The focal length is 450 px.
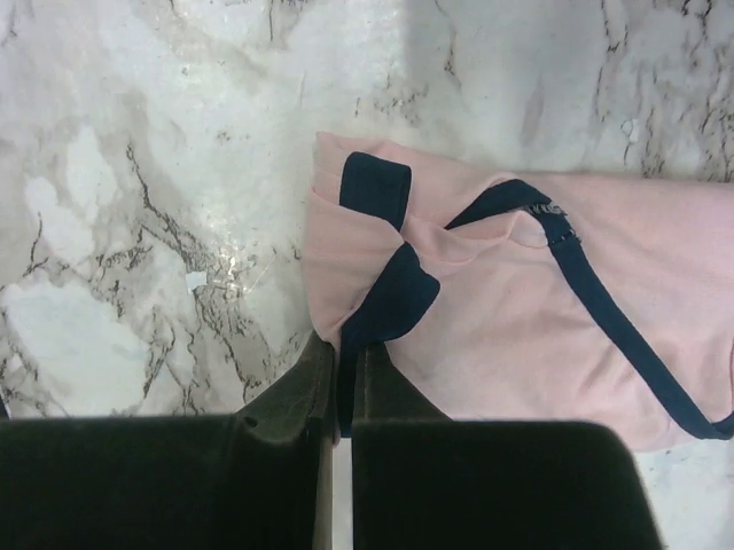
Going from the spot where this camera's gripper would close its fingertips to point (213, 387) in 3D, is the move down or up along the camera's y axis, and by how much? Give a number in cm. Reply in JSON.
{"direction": "down", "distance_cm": 1.9}

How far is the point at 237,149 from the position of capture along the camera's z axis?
0.135 metres

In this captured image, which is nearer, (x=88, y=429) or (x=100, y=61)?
(x=88, y=429)

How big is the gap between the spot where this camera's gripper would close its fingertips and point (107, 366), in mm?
85

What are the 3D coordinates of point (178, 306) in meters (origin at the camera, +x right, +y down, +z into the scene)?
(-0.063, 0.010, 0.148)

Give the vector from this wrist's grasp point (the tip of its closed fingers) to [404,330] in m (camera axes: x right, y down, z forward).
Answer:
(0.016, -0.005, -0.021)

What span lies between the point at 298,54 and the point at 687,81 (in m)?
0.120

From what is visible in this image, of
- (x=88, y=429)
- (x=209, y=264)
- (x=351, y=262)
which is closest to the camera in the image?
(x=88, y=429)

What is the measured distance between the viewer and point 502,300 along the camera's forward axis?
5.72 inches

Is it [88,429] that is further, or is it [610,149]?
[610,149]

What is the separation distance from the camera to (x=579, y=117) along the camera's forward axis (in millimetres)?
139

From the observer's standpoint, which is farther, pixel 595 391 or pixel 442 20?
pixel 595 391

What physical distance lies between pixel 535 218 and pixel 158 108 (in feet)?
0.378

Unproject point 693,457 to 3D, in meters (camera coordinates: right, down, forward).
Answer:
(0.134, 0.075, 0.184)

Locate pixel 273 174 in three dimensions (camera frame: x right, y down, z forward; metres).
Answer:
(-0.030, -0.031, 0.138)

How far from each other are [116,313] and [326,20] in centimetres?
11.3

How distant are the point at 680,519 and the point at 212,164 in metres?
0.238

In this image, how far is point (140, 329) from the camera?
15.0cm

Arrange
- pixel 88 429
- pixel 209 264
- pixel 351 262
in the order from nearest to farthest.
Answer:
pixel 88 429 < pixel 351 262 < pixel 209 264

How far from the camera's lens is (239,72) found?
5.05 inches

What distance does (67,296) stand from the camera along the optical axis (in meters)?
0.144

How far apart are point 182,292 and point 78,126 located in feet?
0.187

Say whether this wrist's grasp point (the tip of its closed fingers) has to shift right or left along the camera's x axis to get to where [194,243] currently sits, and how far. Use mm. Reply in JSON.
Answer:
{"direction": "left", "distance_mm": 50}

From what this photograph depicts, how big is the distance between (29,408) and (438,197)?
6.19 inches

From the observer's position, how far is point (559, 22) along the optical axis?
5.14 inches

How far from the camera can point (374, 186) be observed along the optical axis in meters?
0.120

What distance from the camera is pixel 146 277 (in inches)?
5.69
